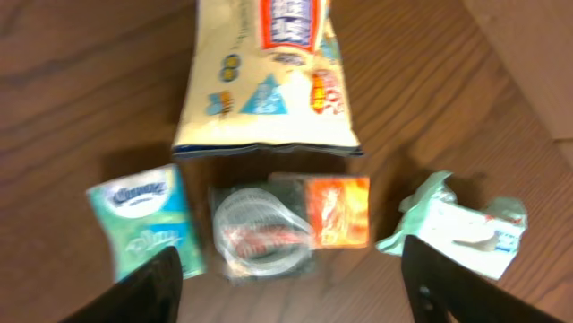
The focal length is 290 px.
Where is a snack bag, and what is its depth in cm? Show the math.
Pixel: (267, 99)
Edge pixels: (190, 78), (342, 77)
Apparent size = √((342 - 190)² + (78 - 77)²) = 152 px
Actual size ≈ 11.0 cm
Distance = focal length × actual size / apparent size = 290 × 11.0 / 152 = 21.0 cm
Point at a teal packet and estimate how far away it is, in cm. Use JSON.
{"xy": [138, 202], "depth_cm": 17.9}
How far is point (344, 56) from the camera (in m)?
0.258
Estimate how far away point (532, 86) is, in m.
0.299
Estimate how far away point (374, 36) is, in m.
0.268
